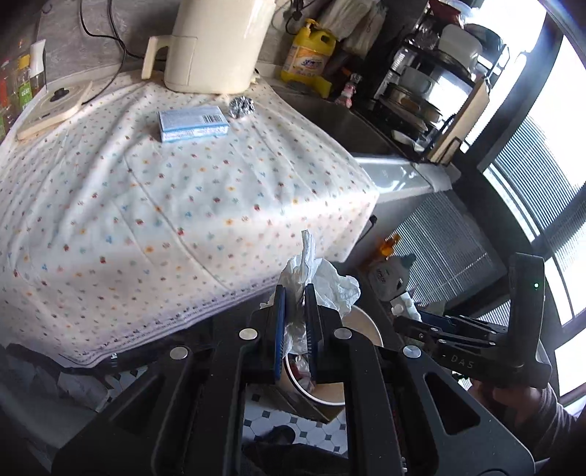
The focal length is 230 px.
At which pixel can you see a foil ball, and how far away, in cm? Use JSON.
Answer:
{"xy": [240, 105], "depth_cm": 34.2}

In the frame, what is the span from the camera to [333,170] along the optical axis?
0.34 m

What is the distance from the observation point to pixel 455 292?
0.73 m

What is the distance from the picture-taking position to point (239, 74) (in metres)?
0.38

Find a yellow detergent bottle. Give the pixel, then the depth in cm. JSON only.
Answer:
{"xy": [312, 54], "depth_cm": 54.7}

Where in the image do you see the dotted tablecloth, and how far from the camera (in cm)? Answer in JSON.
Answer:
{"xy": [164, 205], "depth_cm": 20.8}

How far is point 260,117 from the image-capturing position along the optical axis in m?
0.39

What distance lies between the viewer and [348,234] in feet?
1.34

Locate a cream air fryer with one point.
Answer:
(216, 43)

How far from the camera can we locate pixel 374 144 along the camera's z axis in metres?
0.61

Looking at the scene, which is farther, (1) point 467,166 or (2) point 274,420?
(2) point 274,420

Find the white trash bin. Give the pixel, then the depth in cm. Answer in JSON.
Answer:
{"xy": [362, 326], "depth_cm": 48.8}

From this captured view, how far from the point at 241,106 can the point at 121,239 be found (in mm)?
297

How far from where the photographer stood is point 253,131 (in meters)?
0.35

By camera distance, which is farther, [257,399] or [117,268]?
[257,399]

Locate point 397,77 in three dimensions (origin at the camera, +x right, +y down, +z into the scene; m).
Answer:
(0.386, -0.577, 0.612)

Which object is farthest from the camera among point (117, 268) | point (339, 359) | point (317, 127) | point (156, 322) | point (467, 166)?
point (467, 166)

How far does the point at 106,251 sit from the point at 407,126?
0.77 metres

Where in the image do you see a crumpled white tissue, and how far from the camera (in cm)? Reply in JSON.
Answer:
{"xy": [318, 273], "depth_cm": 16.2}

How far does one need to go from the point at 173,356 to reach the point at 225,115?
39.9 centimetres

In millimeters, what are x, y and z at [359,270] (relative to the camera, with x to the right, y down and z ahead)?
(303, 164, 988)

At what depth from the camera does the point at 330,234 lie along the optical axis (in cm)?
37.7

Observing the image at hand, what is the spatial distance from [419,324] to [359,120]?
0.65m
